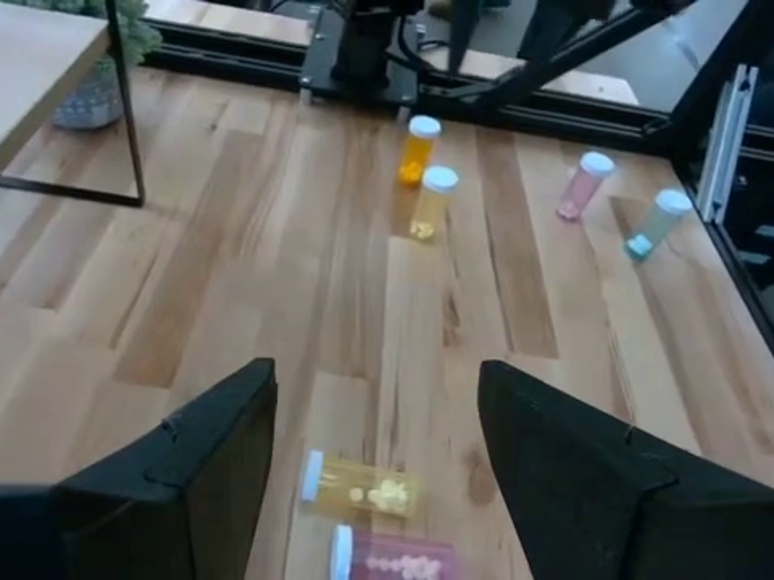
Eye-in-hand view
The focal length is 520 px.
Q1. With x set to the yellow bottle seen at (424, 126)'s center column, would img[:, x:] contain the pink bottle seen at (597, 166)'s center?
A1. yes

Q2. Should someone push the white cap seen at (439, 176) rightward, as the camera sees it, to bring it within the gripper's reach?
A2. no

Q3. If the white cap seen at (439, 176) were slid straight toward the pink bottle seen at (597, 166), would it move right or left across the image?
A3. right

